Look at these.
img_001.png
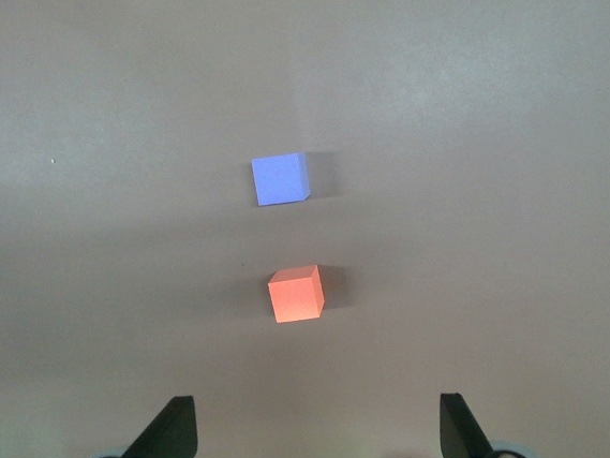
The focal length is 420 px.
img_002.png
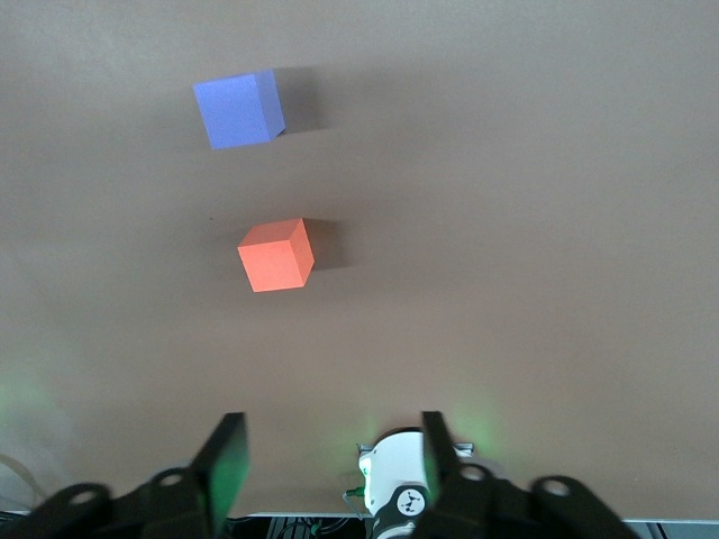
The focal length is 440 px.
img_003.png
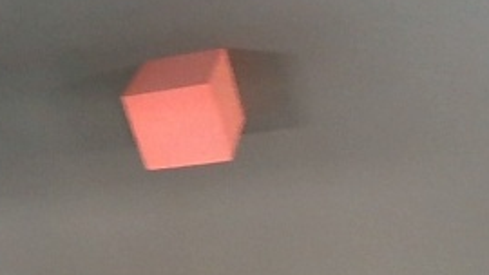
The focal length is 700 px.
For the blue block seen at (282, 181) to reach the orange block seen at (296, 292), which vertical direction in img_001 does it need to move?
Down
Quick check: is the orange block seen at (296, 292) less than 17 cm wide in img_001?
Yes
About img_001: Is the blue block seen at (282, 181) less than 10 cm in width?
Yes
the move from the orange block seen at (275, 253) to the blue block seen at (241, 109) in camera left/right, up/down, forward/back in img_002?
1.7 cm left, 12.9 cm up and 7.8 cm back
